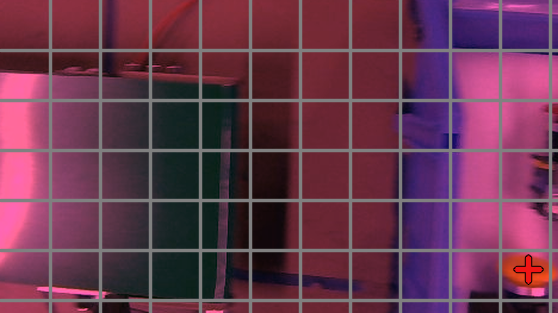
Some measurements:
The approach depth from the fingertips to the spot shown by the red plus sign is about 21.9 centimetres.
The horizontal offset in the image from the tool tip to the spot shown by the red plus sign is 17.8 centimetres to the right.
